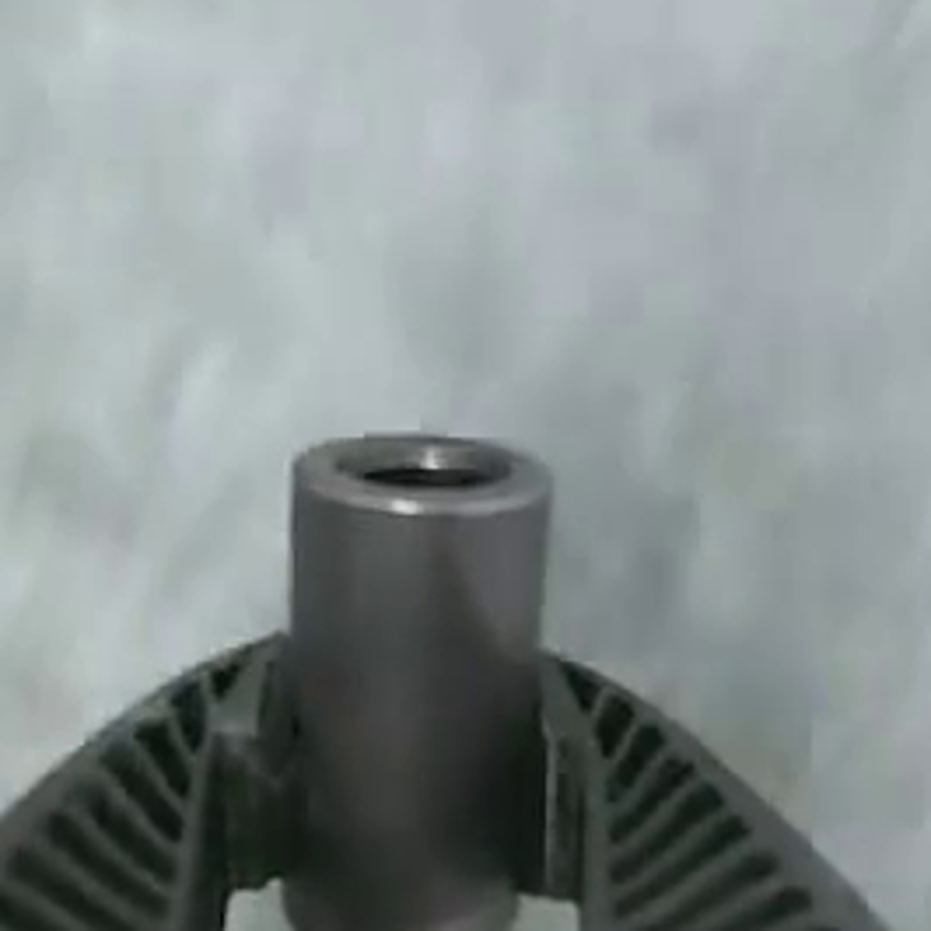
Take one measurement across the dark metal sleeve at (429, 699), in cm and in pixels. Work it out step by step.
Physical size ≈ 1.8 cm
Opposite edges: (294, 696), (539, 703)
Size in the image = √((539 − 294)² + (703 − 696)²) = 245 px
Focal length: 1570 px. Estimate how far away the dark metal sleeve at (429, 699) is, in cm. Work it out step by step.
Depth = focal length × physical size ÷ size in the image = 1570 × 1.8 ÷ 245 = 11.5 cm
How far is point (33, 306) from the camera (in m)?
0.179
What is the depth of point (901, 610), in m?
0.197
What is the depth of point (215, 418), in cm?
18.1
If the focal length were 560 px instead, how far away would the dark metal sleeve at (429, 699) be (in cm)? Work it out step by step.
Depth = focal length × physical size ÷ size in the image = 560 × 1.8 ÷ 245 = 4.1 cm
